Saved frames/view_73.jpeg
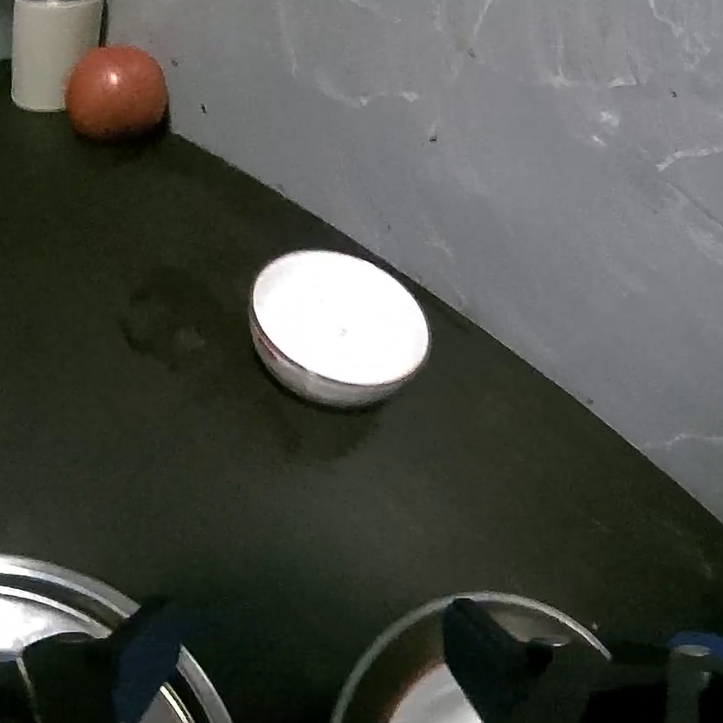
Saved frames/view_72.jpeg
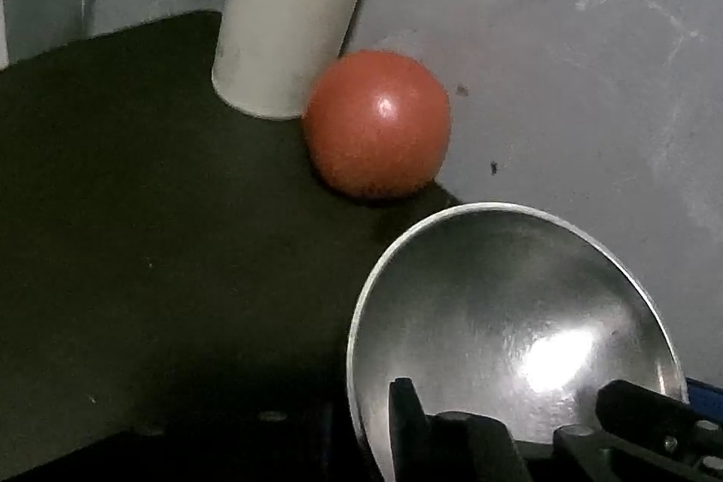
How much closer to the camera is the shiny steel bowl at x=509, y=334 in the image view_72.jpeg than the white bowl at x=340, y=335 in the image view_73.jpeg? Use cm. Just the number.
13.2
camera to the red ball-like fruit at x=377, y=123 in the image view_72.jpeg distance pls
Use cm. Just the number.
23.6
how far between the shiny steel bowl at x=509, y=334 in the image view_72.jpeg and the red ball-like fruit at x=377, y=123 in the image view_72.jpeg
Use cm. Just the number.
10.6
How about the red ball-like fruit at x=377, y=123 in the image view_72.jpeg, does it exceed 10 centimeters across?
nope
